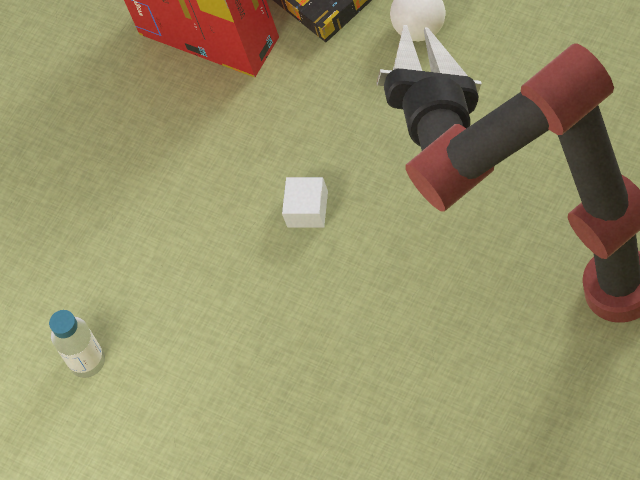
Does the bottle have a width larger than 0.093 feet?
Answer: yep
Does the block at (305, 202) measure less than 0.4 feet from side to side?
Answer: yep
Can you measure the ball at (417, 16) to the bottle at (76, 344)?
Answer: 1.9 feet
